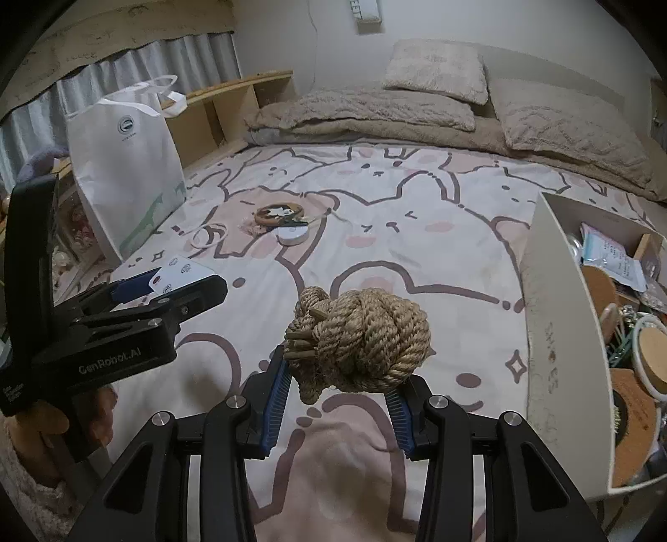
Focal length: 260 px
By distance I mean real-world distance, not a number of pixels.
the spot at column 395, row 407 distance from the spot at column 120, row 267	601 mm
distance camera to the spot at column 265, row 245	425 mm
less depth (the spot at column 395, row 407 vs the spot at column 324, row 237)	the spot at column 395, row 407
the spot at column 381, row 381 z-depth	79 mm
the spot at column 199, row 173 camera depth	734 mm
the spot at column 442, row 191 z distance from camera	450 mm
the spot at column 120, row 267 distance from lens	424 mm
spatial distance the spot at column 265, row 245 to the spot at column 381, row 381	378 mm
